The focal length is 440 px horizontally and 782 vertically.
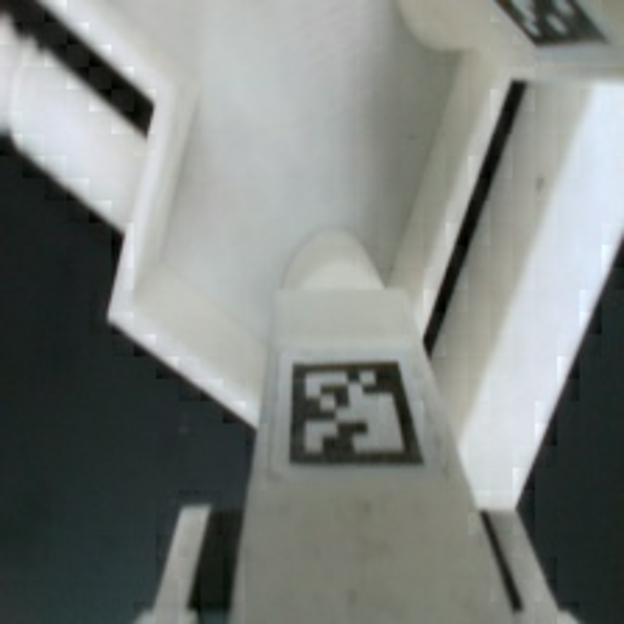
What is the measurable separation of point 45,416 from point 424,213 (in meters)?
0.123

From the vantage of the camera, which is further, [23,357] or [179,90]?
[23,357]

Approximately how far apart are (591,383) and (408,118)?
8.3cm

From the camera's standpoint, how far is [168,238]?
132mm

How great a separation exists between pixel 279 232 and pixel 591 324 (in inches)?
4.10

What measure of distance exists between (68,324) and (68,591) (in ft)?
0.179

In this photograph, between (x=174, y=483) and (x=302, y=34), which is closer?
(x=302, y=34)

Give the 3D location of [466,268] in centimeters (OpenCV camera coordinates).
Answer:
(4.6, -0.7, 13.4)

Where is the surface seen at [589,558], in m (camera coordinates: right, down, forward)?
(0.100, 0.052, 0.161)

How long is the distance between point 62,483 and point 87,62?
76 millimetres

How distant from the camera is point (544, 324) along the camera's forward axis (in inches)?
4.57

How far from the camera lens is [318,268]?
5.01 inches

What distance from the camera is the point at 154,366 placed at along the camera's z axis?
0.139 metres

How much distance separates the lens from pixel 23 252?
13.1cm

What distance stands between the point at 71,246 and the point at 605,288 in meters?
0.168

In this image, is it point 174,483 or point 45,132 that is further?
point 174,483

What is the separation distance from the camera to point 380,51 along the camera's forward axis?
0.127 metres

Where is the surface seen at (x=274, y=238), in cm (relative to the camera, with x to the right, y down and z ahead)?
(-1.3, -1.2, 13.4)

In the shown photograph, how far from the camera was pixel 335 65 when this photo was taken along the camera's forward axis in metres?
0.127

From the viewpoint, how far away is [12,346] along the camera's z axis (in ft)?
0.444

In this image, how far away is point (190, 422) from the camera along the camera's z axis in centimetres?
14.3
